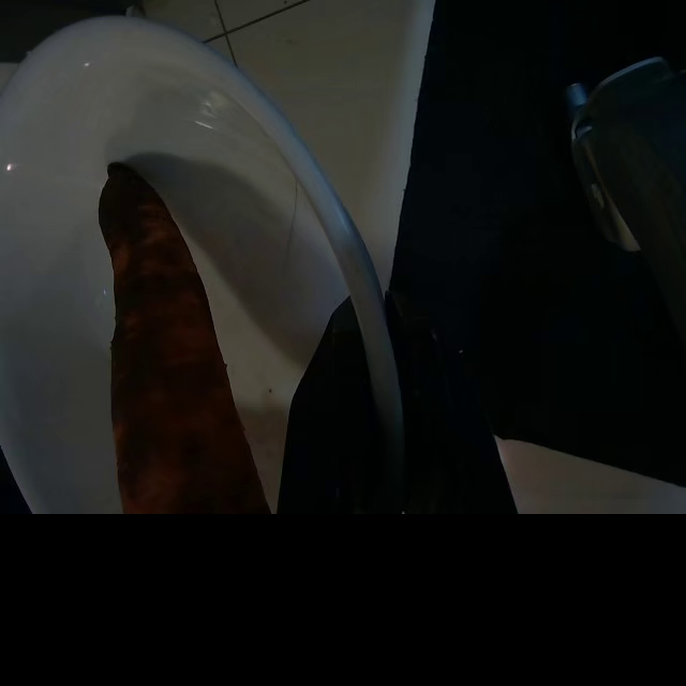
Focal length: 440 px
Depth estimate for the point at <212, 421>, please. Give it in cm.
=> 10.3
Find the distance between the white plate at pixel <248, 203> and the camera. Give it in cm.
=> 12.9
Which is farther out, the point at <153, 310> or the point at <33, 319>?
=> point at <33, 319>
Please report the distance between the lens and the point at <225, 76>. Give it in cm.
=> 7.6
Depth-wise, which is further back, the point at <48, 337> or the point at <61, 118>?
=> point at <48, 337>
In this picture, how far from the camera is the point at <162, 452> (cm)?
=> 9.5
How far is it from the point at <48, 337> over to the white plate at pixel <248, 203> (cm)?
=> 10.6
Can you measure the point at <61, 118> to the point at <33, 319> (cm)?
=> 8.1
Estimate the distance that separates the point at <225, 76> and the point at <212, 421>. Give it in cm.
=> 7.6
